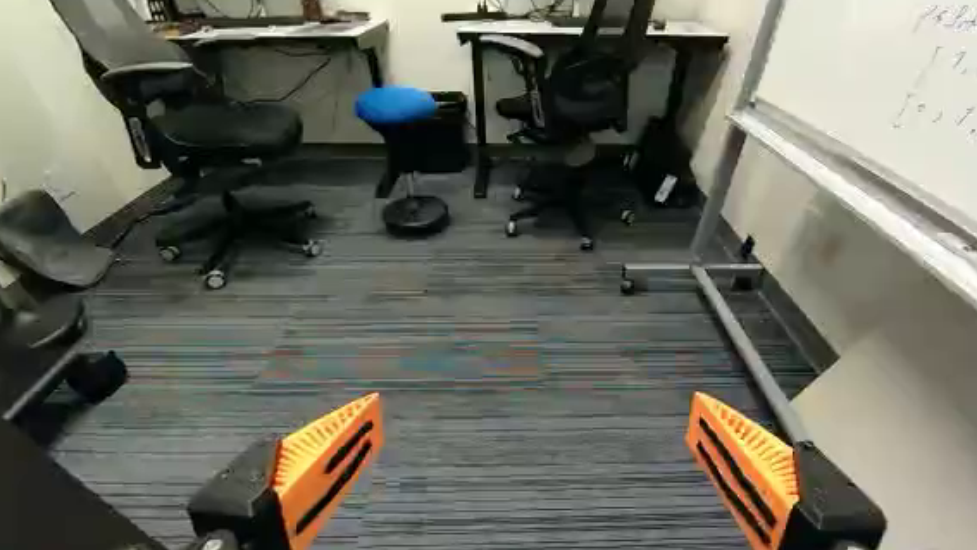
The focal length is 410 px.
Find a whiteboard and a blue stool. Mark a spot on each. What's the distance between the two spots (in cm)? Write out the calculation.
Whiteboard: pixel (917, 49), depth ≈ 68.6 cm
Blue stool: pixel (397, 112), depth ≈ 157.8 cm
Offset in the image plane ≈ 121.6 cm
Depth offset = 157.8 - 68.6 = 89.2 cm
Distance = sqrt(offset in the image plane^2 + depth offset^2) = sqrt(121.6^2 + 89.2^2) = 150.8 cm
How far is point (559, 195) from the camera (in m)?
2.19
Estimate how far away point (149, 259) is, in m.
1.78
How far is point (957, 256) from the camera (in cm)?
61.4
